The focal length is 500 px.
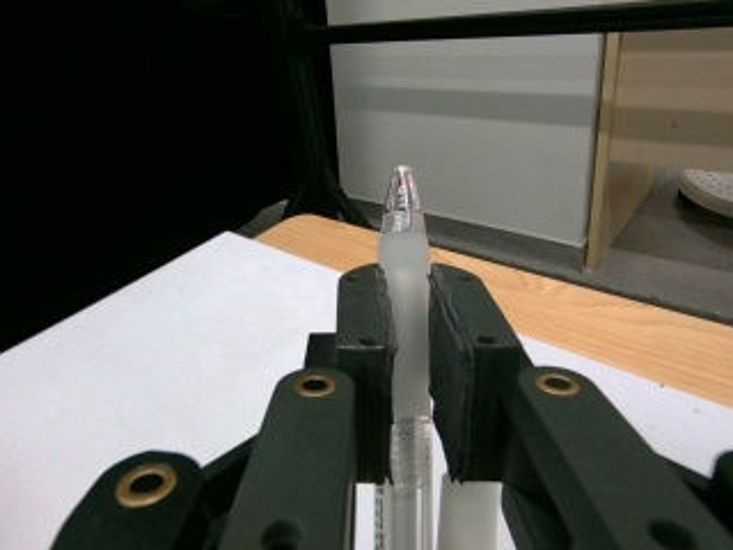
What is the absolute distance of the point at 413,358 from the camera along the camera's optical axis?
0.090 m

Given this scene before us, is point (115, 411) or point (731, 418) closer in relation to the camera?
point (731, 418)

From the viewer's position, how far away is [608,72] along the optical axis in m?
1.144

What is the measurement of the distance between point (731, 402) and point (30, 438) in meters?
0.414

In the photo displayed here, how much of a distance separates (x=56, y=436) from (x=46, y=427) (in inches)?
0.53

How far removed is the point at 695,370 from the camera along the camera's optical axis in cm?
30.2

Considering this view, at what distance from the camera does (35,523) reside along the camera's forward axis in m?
0.251

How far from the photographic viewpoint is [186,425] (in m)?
0.295

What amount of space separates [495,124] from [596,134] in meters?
0.259

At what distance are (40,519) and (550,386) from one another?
29.0 centimetres

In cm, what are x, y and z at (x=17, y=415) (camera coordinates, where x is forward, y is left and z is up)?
(32.3, 23.0, -9.3)

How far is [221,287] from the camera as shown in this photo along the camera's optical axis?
42.5 cm

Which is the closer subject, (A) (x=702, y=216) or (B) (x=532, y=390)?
(B) (x=532, y=390)

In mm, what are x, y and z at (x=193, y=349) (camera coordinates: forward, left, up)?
(356, 124, -54)

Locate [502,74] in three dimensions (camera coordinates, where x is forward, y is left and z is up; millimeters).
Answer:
(1279, -350, 515)

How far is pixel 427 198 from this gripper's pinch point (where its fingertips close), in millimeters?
1540

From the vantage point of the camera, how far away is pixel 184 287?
0.434m

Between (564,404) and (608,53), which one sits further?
(608,53)

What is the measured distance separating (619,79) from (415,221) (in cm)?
127.7

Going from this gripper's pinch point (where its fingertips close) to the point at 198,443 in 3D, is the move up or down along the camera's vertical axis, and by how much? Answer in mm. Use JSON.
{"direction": "down", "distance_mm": 89}

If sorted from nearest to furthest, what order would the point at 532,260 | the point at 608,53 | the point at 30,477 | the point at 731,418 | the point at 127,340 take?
the point at 731,418 < the point at 30,477 < the point at 127,340 < the point at 608,53 < the point at 532,260

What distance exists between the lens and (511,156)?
1380 millimetres

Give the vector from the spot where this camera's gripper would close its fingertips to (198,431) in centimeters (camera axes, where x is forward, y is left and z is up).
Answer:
(17.7, 10.6, -8.5)

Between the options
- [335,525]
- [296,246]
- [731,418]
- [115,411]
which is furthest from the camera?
[296,246]

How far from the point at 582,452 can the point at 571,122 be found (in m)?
1.346

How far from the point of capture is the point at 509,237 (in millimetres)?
1513

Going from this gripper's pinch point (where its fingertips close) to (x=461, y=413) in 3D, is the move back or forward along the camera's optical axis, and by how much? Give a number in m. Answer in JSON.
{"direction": "back", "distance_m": 0.039}
